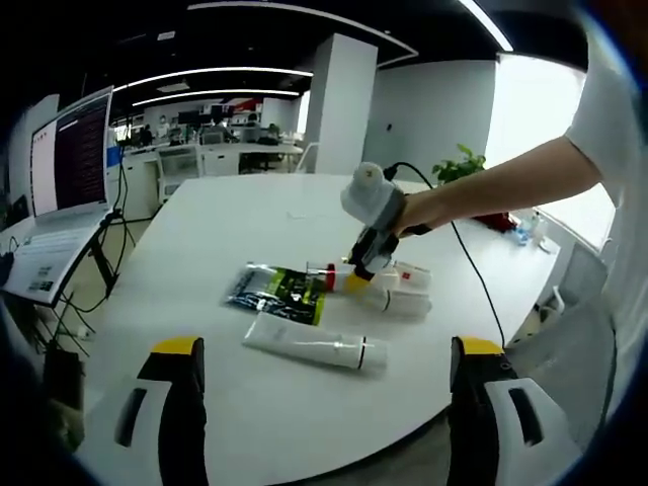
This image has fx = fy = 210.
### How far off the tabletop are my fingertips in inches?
~5.9 in

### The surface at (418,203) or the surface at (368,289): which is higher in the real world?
the surface at (418,203)

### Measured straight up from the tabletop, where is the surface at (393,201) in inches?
~7.1 in

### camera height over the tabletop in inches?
~10.0 in

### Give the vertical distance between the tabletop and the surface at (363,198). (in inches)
~7.0 in

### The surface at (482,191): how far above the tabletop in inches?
~9.0 in

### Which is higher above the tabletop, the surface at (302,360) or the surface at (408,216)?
the surface at (408,216)

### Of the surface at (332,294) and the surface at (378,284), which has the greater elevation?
the surface at (378,284)

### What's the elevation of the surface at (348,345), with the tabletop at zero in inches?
~1.1 in

